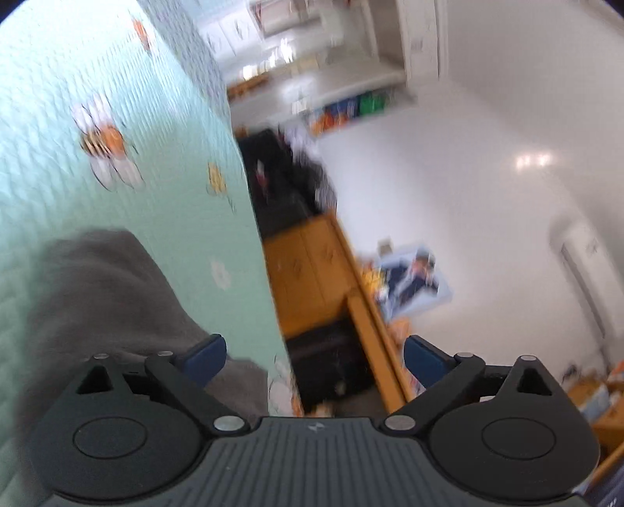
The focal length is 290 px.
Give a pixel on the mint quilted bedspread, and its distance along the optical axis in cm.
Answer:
[78,156], 19.9 cm

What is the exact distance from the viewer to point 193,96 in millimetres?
618

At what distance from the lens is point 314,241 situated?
1.34 metres

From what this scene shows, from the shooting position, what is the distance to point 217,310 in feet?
1.26

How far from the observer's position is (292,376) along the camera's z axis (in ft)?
1.72

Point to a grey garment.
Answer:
(98, 304)

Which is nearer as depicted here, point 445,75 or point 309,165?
point 309,165

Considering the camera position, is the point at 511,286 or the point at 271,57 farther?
the point at 271,57

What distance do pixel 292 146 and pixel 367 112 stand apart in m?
1.10

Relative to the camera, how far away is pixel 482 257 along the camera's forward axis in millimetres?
1630

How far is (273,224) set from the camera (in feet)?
4.42

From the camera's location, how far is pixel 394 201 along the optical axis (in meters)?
1.95

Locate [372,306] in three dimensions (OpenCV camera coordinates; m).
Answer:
(0.213, 0.140, 1.112)

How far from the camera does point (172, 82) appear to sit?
50.3 centimetres

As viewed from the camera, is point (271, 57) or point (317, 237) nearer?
point (317, 237)

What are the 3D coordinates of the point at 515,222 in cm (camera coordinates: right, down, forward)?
(136.1, -32.8, 164.9)

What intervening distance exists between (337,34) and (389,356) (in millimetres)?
4757

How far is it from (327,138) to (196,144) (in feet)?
6.91

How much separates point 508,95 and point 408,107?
38.39 inches
